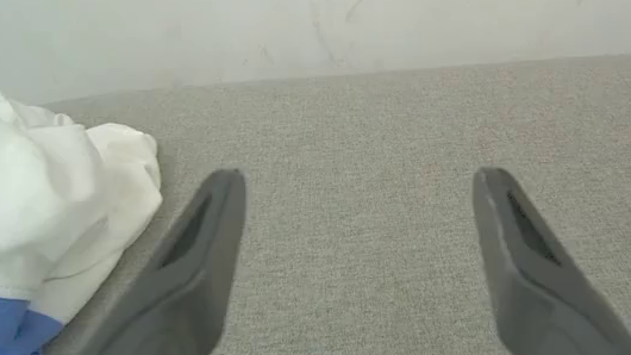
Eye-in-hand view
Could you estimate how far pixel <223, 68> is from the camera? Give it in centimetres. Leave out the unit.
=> 61
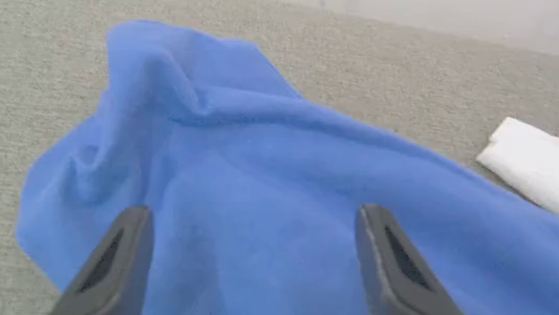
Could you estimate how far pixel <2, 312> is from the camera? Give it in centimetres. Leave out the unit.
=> 16
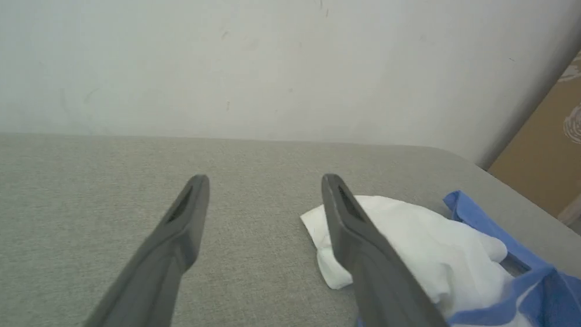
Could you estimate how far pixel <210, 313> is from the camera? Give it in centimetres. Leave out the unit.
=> 20
